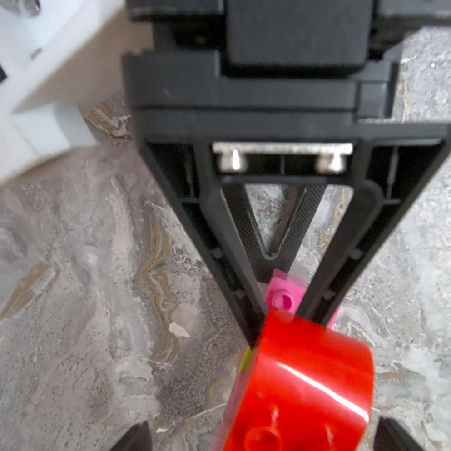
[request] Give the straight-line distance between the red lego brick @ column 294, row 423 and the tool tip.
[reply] 2.4 centimetres
